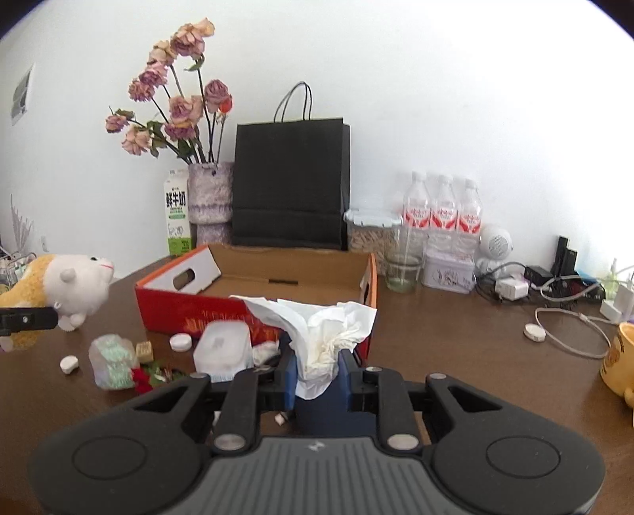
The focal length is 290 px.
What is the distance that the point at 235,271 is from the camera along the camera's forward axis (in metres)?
0.58

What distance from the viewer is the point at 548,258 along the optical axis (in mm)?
593

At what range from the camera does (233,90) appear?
0.63 meters

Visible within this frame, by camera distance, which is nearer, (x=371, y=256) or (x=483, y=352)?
(x=483, y=352)

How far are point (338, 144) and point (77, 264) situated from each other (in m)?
0.49

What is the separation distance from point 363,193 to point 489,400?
650 mm

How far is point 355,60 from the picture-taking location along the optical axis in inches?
21.41

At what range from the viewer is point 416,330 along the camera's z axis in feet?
1.35

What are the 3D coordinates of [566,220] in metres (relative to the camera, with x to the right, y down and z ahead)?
(0.635, -0.170, 0.543)

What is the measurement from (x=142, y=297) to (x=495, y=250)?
2.235 feet

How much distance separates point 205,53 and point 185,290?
2.271ft

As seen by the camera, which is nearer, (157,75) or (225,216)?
(157,75)

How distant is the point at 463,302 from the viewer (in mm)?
502

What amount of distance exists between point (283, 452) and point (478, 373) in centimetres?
34.2

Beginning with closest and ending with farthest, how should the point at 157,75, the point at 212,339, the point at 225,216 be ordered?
the point at 212,339
the point at 157,75
the point at 225,216

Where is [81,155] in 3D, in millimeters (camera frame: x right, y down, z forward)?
(-987, -545, 831)

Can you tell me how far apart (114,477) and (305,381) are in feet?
0.33

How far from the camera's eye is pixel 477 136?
0.55 m

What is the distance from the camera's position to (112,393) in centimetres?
25.7

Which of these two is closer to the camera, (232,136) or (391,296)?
(391,296)

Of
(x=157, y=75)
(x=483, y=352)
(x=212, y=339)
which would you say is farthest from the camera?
(x=157, y=75)

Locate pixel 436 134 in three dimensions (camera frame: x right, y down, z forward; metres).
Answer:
(0.270, -0.347, 0.571)

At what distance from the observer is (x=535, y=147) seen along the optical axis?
0.51 metres
